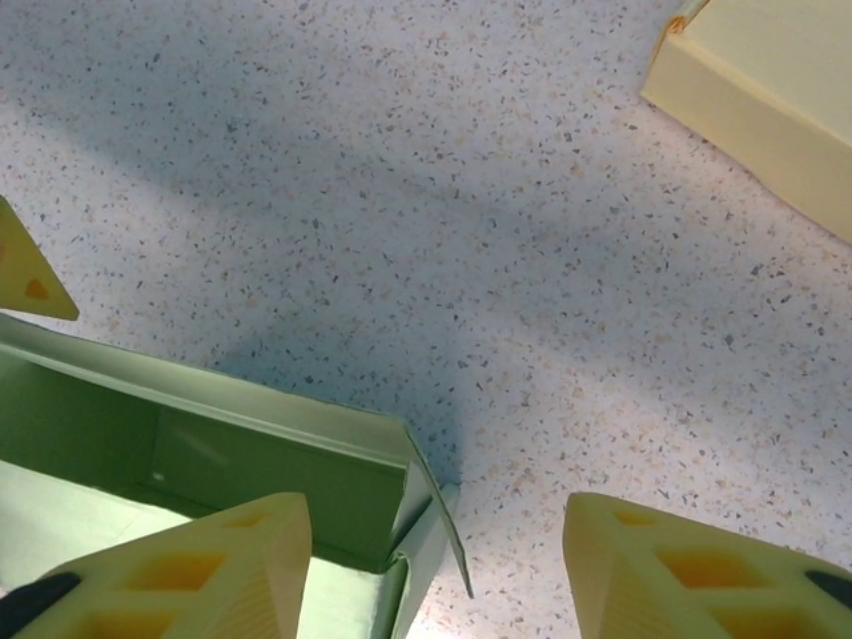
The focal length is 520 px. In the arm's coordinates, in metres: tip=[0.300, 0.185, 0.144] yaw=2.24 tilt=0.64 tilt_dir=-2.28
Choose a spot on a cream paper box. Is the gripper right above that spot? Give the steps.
Cream paper box: pixel (752, 72)
Going straight down, the gripper lands at: (480, 457)
Offset right in the picture ≈ 0.104 m
Offset up in the picture ≈ 0.138 m
Picture right, in the arm's axes = (cos(yaw), sin(yaw)) = (cos(2.24), sin(2.24)) = (-0.620, 0.784)
Picture up, in the arm's axes = (-sin(yaw), cos(yaw)) = (-0.784, -0.620)
Move = offset right × picture right + offset up × picture up = 0.104 × (-0.620, 0.784) + 0.138 × (-0.784, -0.620) = (-0.173, -0.004) m
New position = tip + move = (0.300, 0.185) + (-0.173, -0.004) = (0.127, 0.181) m
Distance to move = √((-0.173)² + (-0.004)²) = 0.173 m
Lined up (within 0.02 m)? 0.173 ≥ 0.02, so no
